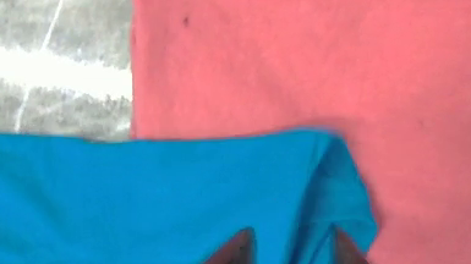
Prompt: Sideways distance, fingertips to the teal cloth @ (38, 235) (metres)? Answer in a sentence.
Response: To line the gripper up with the teal cloth @ (38, 235), it needs to move 0.157 metres left.

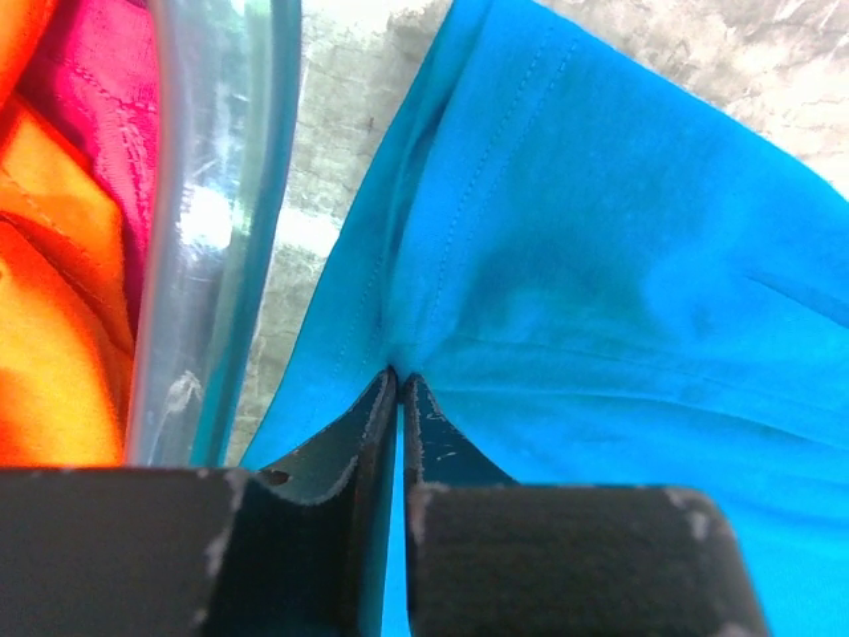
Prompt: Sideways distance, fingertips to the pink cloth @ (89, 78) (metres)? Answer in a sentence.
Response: To line the gripper up with the pink cloth @ (89, 78), it needs to move 0.064 metres left.

